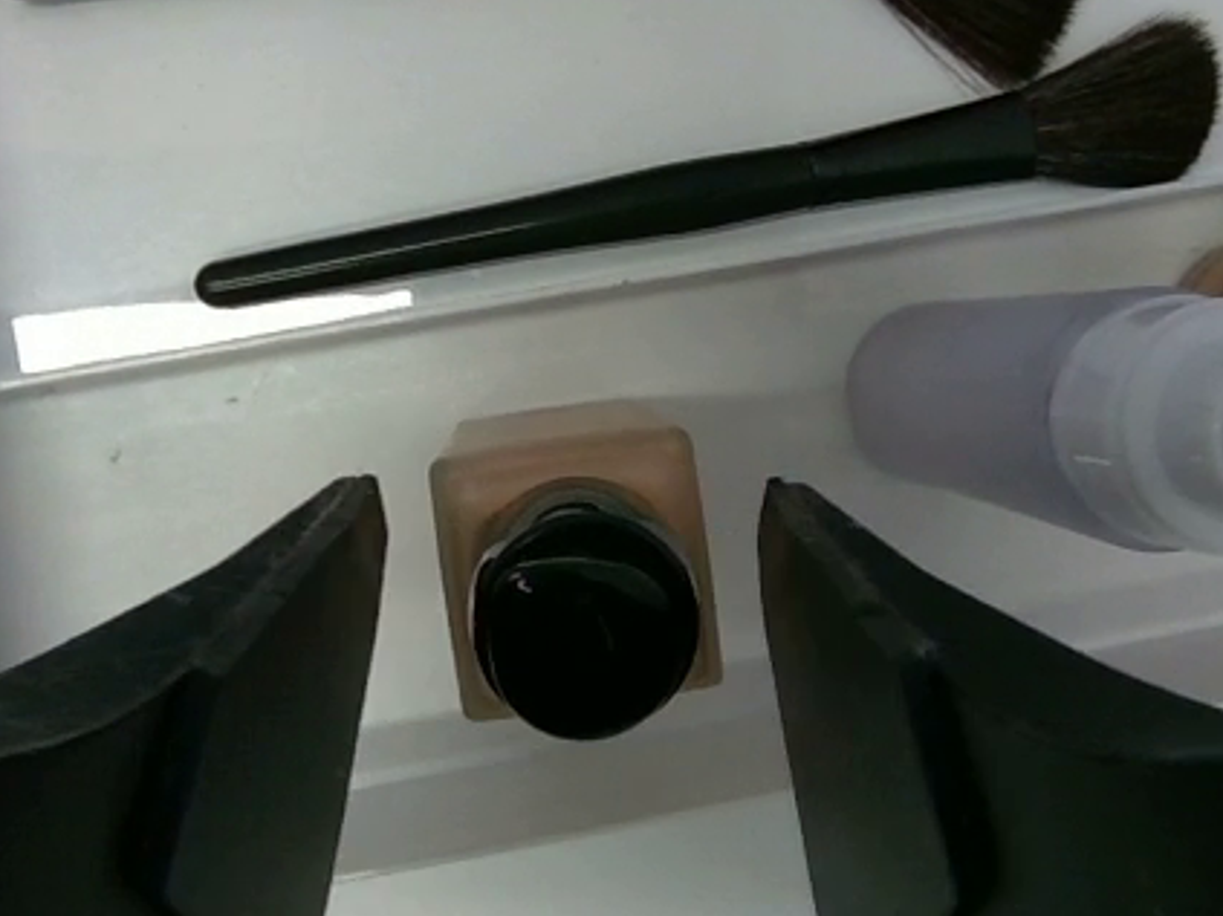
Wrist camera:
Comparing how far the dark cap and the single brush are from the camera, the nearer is the dark cap.
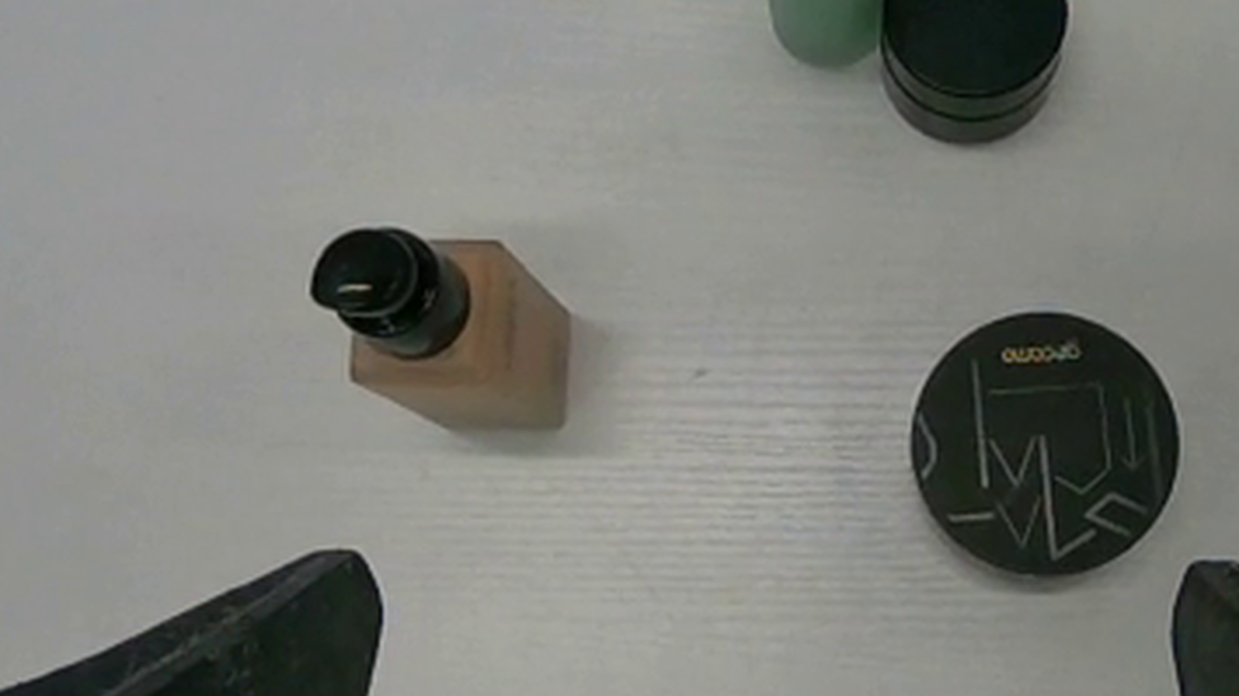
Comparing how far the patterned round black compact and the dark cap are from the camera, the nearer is the dark cap.
